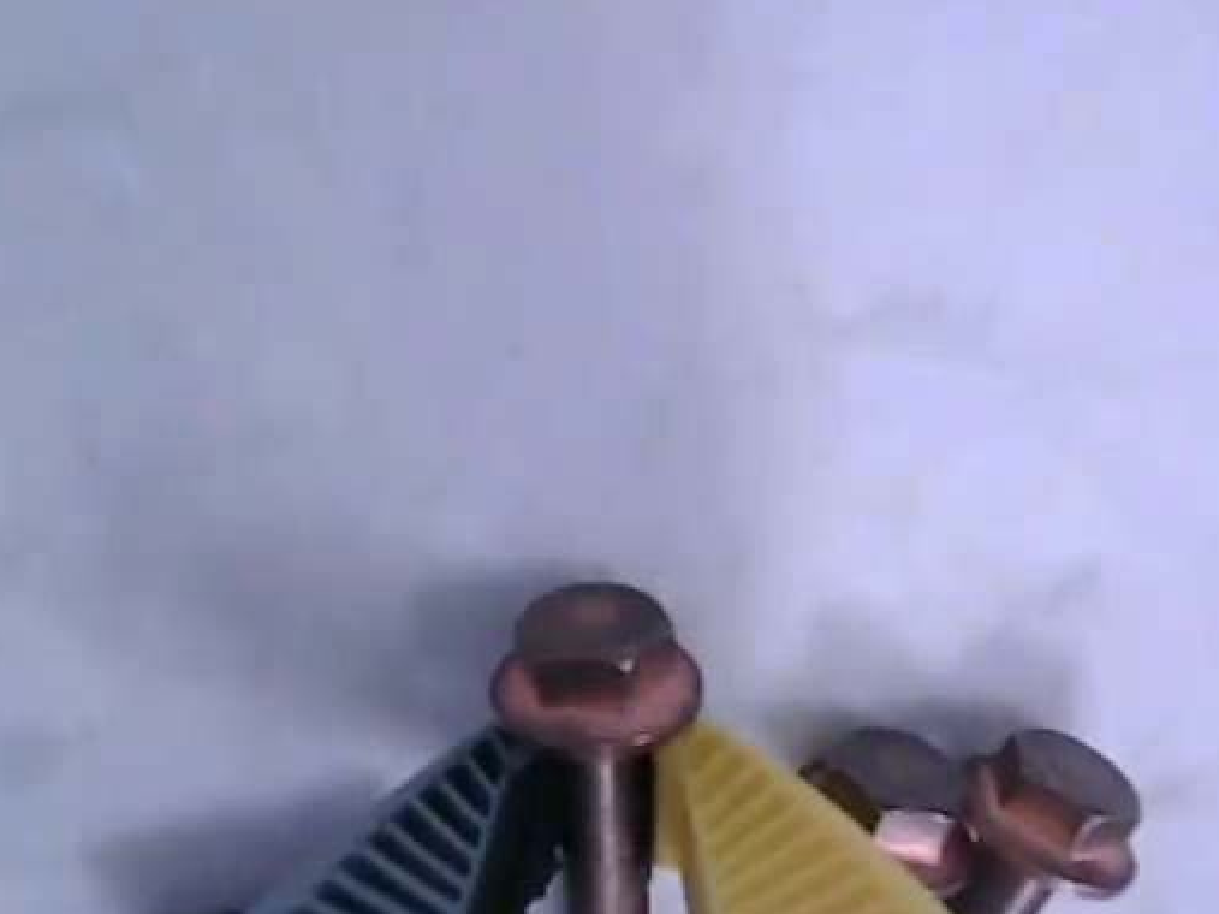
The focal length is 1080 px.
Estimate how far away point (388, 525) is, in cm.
11.0
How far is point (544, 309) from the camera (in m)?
0.103
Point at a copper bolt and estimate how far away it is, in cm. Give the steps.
Pixel: (1054, 816)
Opposite edges: (976, 866), (1126, 779)
Size in pixels = sqrt((1126 - 976)^2 + (866 - 779)^2) = 173 px
Physical size ≈ 1.9 cm
Depth = focal length * physical size / size in pixels = 1080 * 1.9 / 173 = 11.9 cm
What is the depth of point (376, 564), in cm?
11.2
